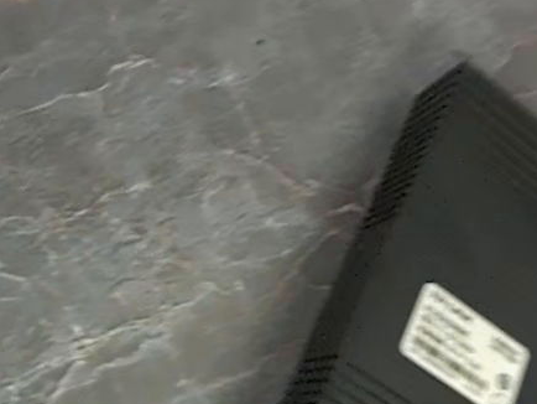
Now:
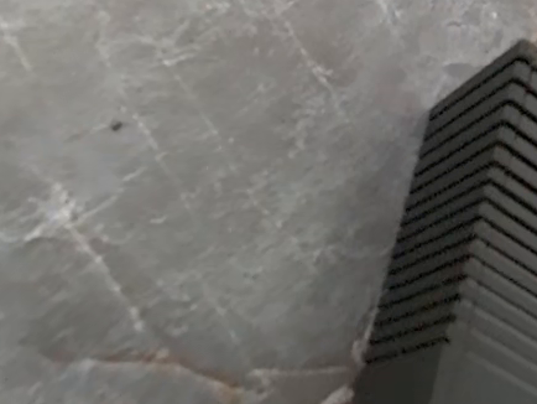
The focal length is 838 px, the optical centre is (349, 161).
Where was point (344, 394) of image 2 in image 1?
[355, 207]
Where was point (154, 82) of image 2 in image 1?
[282, 24]
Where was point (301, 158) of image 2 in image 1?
[353, 80]
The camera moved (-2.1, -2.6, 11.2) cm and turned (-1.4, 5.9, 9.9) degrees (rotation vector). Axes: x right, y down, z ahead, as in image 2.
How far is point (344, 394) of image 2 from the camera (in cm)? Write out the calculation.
In image 1: (355, 207)
Lens distortion: small, but non-square pixels can throw off triangulation
Depth by eye: about 13.2 cm
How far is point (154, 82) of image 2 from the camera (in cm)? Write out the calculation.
In image 1: (282, 24)
Lens distortion: small, but non-square pixels can throw off triangulation
Depth by eye: about 13.2 cm
